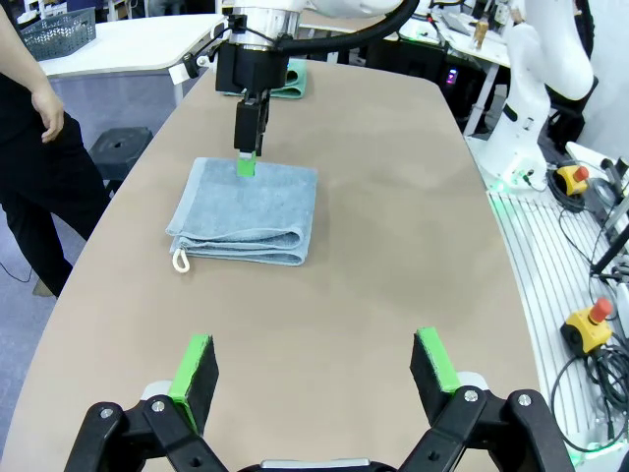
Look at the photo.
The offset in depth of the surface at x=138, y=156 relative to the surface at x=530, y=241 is 58 centimetres.
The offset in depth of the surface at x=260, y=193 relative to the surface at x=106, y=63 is -34 centimetres.
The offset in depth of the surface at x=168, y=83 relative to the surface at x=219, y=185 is 209 centimetres.
